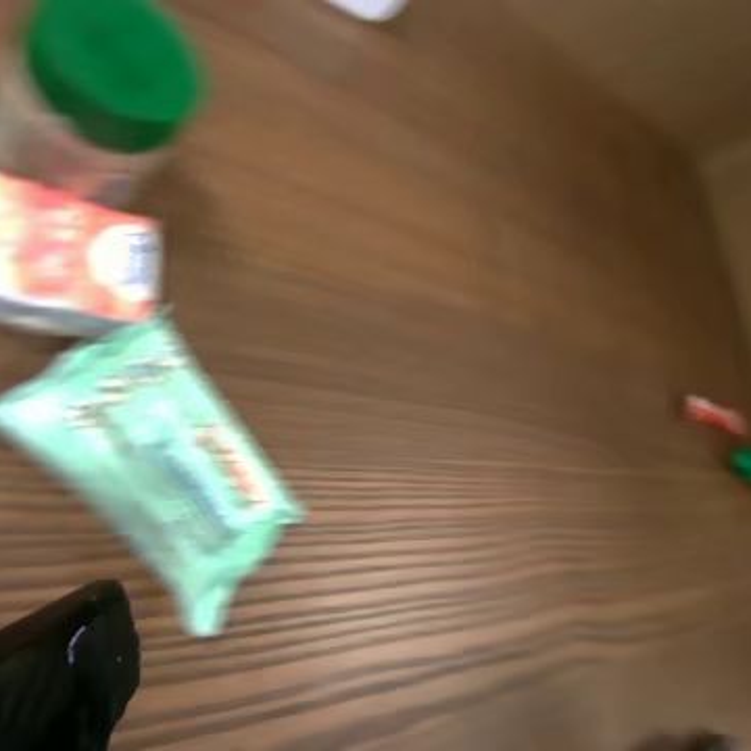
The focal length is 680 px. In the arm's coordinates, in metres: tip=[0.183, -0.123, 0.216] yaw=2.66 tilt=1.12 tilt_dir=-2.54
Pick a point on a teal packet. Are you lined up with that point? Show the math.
Teal packet: at (122, 420)
Where the gripper would land if lowered vertically: (10, 671)
Error right in the picture ≈ 0.009 m
Error up in the picture ≈ 0.094 m
Picture right, in the arm's axes = (cos(yaw), sin(yaw)) = (cos(2.66), sin(2.66)) = (-0.886, 0.463)
Picture up, in the arm's axes = (-sin(yaw), cos(yaw)) = (-0.463, -0.886)
Move = error right × picture right + error up × picture up = 0.009 × (-0.886, 0.463) + 0.094 × (-0.463, -0.886) = (-0.051, -0.079) m
New position = tip + move = (0.183, -0.123) + (-0.051, -0.079) = (0.132, -0.202) m
Length of the move = √((-0.051)² + (-0.079)²) = 0.094 m
Lined up (within 0.02 m)? 0.094 ≥ 0.02, so no
